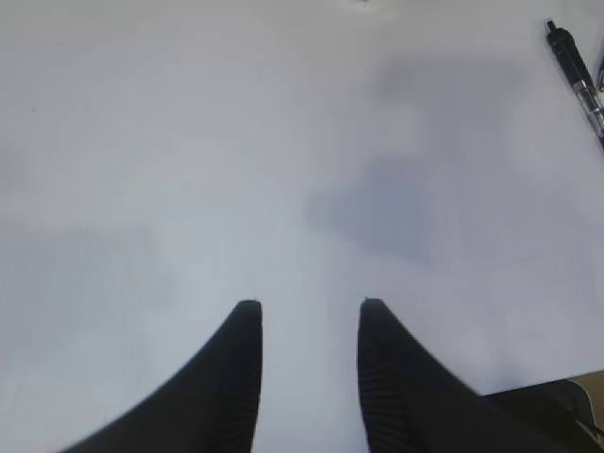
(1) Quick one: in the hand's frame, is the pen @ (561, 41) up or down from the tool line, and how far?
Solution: 0.065 m up.
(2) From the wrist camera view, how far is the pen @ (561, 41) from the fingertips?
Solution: 0.328 m.
